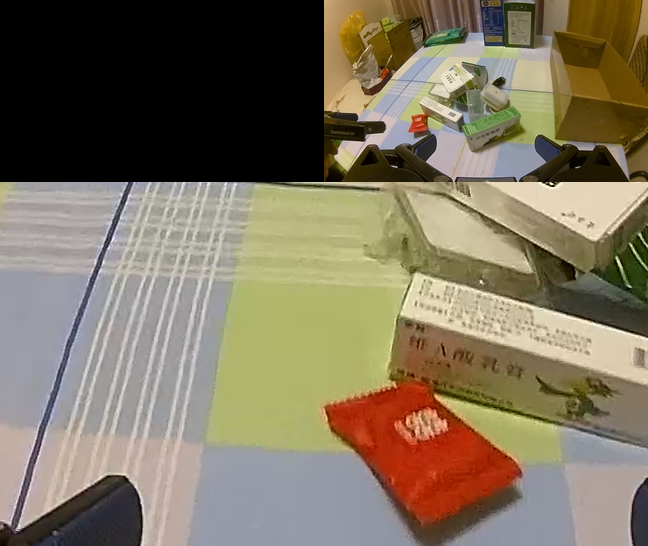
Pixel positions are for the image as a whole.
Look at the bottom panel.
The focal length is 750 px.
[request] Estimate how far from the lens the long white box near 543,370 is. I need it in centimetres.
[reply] 29.4
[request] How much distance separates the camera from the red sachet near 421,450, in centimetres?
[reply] 27.7
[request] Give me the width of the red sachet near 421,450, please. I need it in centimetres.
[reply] 4.0
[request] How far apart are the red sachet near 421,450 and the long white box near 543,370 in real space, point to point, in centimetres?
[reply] 6.0
